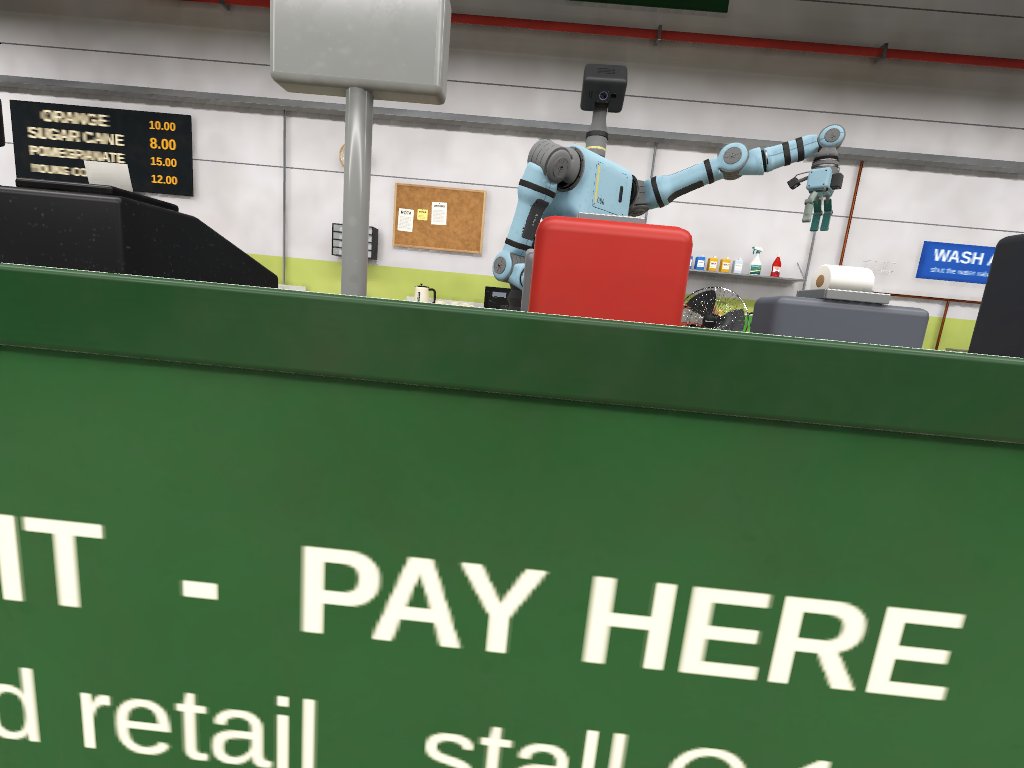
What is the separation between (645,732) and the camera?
0.45m

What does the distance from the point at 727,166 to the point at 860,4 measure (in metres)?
4.60

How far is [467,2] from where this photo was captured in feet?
13.62

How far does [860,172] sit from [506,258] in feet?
15.52

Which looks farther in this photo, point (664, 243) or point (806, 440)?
point (664, 243)

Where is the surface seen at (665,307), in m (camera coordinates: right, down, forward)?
(0.174, -0.087, 0.511)

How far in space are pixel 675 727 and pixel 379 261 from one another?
4665mm

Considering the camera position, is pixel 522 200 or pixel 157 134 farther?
pixel 157 134

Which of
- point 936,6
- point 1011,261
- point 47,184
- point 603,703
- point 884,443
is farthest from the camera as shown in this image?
point 936,6

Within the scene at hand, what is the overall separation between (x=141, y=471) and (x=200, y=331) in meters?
0.15

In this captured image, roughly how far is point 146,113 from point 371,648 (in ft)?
19.53

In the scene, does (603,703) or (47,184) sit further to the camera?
(47,184)

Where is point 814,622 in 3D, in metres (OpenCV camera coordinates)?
(0.282, 0.222, 0.420)

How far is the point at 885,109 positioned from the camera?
418.0 cm

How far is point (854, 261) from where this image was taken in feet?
14.48

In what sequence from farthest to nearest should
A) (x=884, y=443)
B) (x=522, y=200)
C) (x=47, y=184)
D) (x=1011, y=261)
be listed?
(x=522, y=200)
(x=1011, y=261)
(x=47, y=184)
(x=884, y=443)

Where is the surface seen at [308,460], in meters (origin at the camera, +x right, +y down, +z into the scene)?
(-0.185, 0.070, 0.411)

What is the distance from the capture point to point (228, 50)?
4.29 meters

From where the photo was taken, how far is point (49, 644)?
1.487ft

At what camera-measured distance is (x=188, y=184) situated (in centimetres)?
447.9

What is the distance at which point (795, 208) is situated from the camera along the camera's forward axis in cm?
435.0

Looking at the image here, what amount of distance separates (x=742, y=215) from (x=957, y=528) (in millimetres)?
4722

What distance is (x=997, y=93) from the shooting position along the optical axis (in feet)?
13.54
